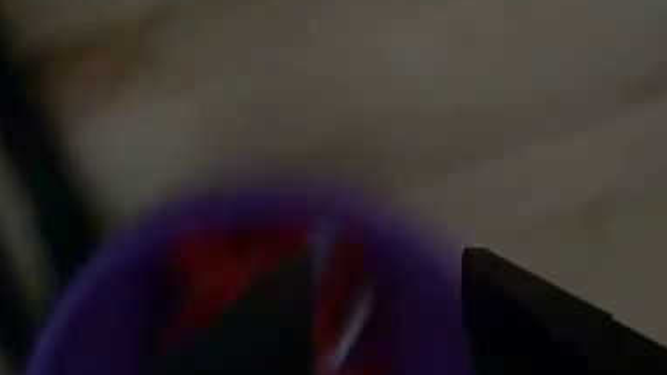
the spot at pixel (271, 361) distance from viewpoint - 66 mm.
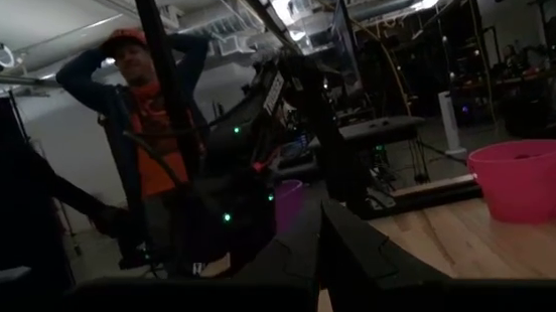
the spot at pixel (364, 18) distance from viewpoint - 5336 mm.
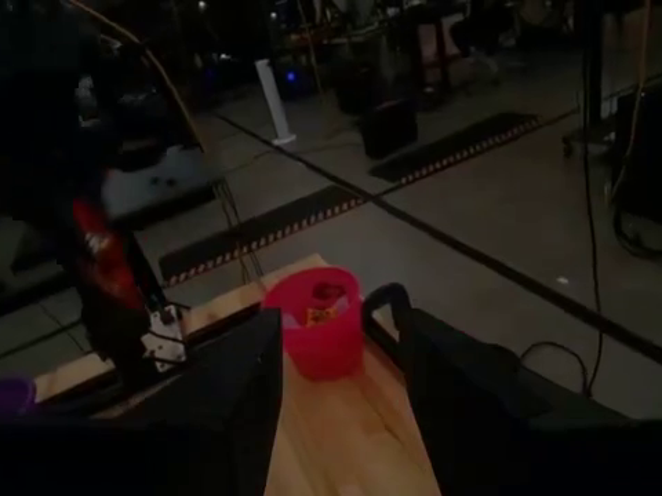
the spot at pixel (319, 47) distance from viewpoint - 5016 mm.
